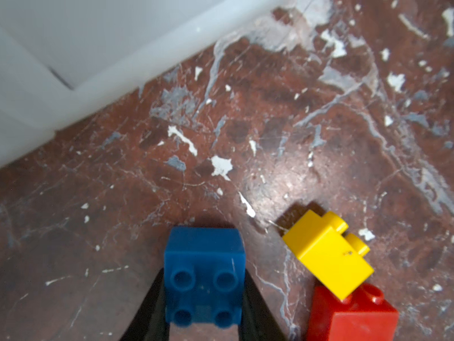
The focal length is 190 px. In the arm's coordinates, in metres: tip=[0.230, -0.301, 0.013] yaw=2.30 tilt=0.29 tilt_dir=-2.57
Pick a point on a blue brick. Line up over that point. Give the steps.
Blue brick: at (203, 276)
Where the gripper would land: (204, 277)
Error right in the picture ≈ -0.001 m
Error up in the picture ≈ 0.016 m
Picture right, in the arm's axes = (cos(yaw), sin(yaw)) = (cos(2.30), sin(2.30)) = (-0.666, 0.746)
Picture up, in the arm's axes = (-sin(yaw), cos(yaw)) = (-0.746, -0.666)
Move = error right × picture right + error up × picture up = -0.001 × (-0.666, 0.746) + 0.016 × (-0.746, -0.666) = (-0.011, -0.011) m
Goal = tip + move = (0.230, -0.301) + (-0.011, -0.011) = (0.219, -0.312) m
Distance to move = √((-0.011)² + (-0.011)²) = 0.016 m
Lined up already (within 0.02 m)? 0.016 < 0.02, so yes
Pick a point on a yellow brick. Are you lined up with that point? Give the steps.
Yellow brick: at (327, 253)
Where the gripper would land: (204, 277)
Error right in the picture ≈ 0.051 m
Error up in the picture ≈ 0.019 m
Picture right, in the arm's axes = (cos(yaw), sin(yaw)) = (cos(2.30), sin(2.30)) = (-0.666, 0.746)
Picture up, in the arm's axes = (-sin(yaw), cos(yaw)) = (-0.746, -0.666)
Move = error right × picture right + error up × picture up = 0.051 × (-0.666, 0.746) + 0.019 × (-0.746, -0.666) = (-0.048, 0.025) m
Goal = tip + move = (0.230, -0.301) + (-0.048, 0.025) = (0.182, -0.276) m
Distance to move = √((-0.048)² + 0.025²) = 0.054 m
Lined up (within 0.02 m)? 0.054 ≥ 0.02, so no
